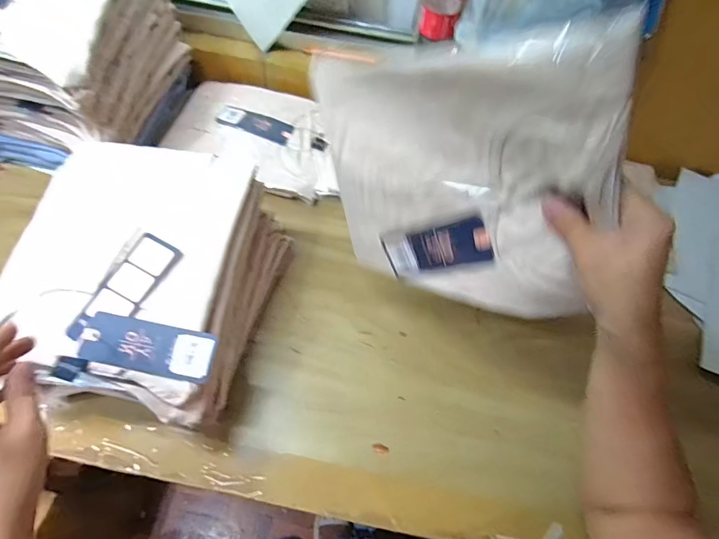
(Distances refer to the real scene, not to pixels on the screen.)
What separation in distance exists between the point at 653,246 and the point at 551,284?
74 mm

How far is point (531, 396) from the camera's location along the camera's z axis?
0.461 meters

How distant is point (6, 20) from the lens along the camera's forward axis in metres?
0.450

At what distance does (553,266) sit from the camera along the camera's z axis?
0.295 m

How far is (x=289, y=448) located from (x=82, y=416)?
0.766 ft

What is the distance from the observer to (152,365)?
0.348 metres

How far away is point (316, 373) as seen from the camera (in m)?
0.483

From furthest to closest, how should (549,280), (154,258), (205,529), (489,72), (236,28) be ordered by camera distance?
(205,529) > (236,28) > (154,258) > (549,280) > (489,72)

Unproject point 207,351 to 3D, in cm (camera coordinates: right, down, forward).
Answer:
(-14.0, 7.6, 35.6)

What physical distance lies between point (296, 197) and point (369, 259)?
227 mm

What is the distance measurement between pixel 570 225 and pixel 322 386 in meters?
0.330

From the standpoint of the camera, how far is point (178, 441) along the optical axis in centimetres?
42.4

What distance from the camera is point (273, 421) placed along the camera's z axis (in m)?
0.452

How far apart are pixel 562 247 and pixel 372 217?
0.596 ft

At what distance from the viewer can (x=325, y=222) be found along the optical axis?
1.918 ft

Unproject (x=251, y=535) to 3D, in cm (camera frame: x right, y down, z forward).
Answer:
(-30.7, 75.7, 106.9)

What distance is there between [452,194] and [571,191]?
0.093m

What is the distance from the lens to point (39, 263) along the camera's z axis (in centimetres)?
38.1

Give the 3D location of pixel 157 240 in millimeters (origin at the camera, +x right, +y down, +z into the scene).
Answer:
(-203, -27, 394)

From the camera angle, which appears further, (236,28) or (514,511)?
(236,28)

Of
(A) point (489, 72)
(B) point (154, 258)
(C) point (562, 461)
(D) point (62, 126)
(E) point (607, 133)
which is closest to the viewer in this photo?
(E) point (607, 133)

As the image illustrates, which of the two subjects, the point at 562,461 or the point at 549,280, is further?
the point at 562,461

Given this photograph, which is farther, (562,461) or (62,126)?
(62,126)
